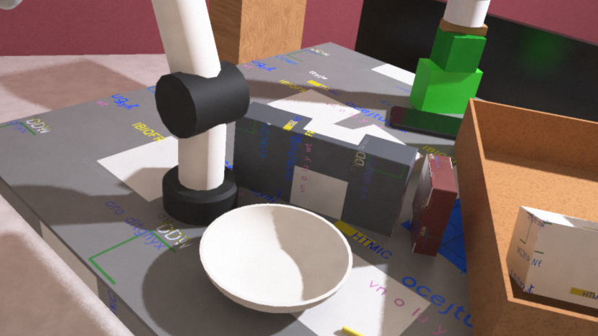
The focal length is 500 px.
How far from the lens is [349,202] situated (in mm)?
538

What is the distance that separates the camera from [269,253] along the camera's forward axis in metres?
0.489

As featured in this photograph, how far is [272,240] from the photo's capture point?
0.499m

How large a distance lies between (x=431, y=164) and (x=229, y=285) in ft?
0.781

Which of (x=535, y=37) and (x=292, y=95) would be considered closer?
(x=292, y=95)

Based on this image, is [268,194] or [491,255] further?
[268,194]

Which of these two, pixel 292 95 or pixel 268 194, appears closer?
pixel 268 194

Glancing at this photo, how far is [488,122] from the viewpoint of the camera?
0.715 m

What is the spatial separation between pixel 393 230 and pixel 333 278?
119 millimetres

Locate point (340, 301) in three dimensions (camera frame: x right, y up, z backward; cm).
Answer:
(3.7, -11.9, -45.1)

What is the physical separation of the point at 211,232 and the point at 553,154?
51.5 centimetres

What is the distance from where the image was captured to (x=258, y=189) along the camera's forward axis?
57.8 centimetres

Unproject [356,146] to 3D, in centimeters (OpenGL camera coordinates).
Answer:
(5.8, 2.1, -51.3)

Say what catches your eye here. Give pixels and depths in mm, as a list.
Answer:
- block (457,51): 781 mm
- phone (425,122): 783 mm
- bowl (276,258): 484 mm

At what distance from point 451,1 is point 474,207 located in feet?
1.230

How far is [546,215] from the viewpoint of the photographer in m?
0.471

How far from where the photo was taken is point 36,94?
239.7cm

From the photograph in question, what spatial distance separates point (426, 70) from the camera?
813 millimetres
